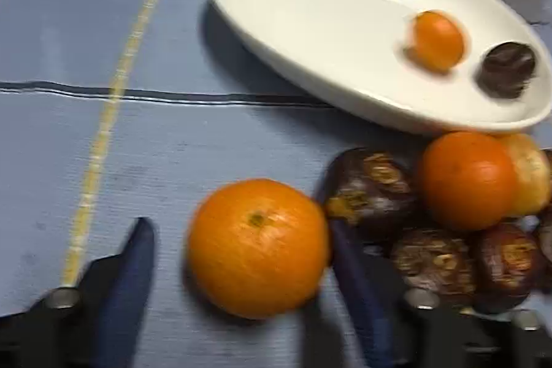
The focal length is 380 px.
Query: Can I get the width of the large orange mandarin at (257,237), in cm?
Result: roughly 4.3 cm
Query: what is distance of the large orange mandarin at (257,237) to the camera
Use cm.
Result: 10.4 cm or so.
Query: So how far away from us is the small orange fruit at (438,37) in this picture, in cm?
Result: Around 20.8 cm.
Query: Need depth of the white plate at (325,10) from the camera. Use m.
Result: I'd say 0.268 m.
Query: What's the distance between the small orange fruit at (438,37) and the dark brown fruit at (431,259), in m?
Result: About 0.149 m apart.
